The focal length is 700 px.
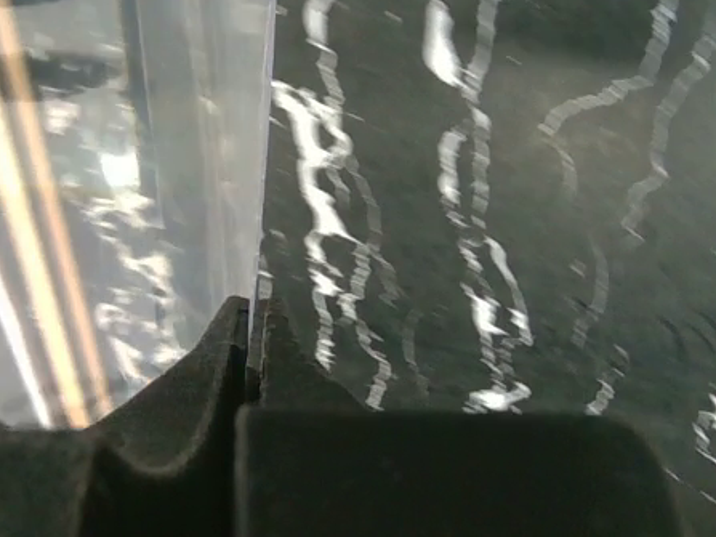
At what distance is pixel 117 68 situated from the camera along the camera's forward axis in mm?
272

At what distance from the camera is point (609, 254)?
0.237m

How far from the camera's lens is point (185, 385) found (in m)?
0.092

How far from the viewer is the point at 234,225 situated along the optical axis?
0.290 metres

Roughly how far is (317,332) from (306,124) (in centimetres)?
9.5

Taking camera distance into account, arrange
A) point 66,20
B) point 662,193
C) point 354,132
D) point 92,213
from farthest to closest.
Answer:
1. point 92,213
2. point 66,20
3. point 354,132
4. point 662,193

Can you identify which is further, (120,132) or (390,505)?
(120,132)

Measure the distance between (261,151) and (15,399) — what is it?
0.907 feet

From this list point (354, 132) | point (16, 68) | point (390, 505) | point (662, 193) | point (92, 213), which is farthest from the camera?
point (92, 213)

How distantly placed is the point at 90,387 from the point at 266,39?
9.59 inches

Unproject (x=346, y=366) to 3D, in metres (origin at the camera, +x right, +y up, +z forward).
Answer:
(-0.006, -0.042, 0.306)

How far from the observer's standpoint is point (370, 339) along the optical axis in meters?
0.293

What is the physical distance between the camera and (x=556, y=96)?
0.217m

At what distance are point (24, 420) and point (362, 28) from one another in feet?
1.151

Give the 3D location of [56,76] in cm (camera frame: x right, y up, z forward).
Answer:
(-13.1, 8.4, 28.7)

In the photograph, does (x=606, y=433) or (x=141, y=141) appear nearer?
(x=606, y=433)

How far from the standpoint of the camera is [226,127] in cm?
26.7

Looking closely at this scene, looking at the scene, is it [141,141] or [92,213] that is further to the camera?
[92,213]

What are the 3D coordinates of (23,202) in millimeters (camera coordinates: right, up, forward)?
(-169, 33, 334)

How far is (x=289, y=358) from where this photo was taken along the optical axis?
10.5 centimetres

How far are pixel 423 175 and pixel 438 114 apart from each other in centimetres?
2.3

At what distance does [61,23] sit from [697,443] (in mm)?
292

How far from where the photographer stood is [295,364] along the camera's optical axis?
0.337 feet
